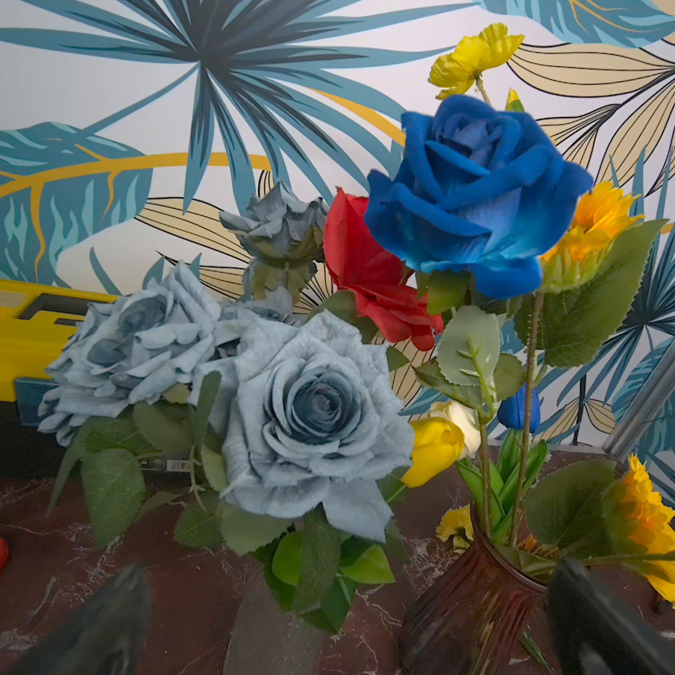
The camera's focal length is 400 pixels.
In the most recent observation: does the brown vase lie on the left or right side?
right
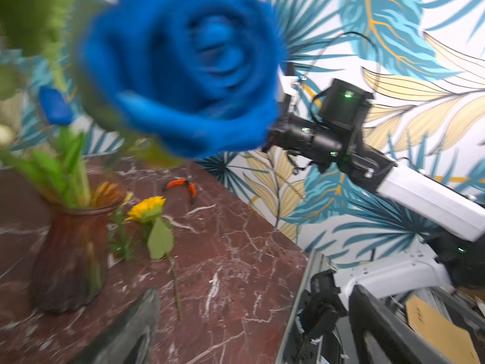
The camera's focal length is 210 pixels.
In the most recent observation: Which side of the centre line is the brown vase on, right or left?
left
